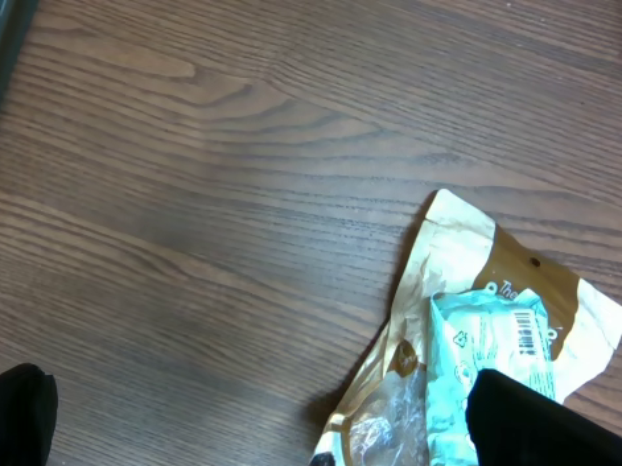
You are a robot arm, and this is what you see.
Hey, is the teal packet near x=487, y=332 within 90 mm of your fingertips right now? No
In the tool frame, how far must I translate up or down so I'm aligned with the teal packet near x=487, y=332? Down by 79 mm
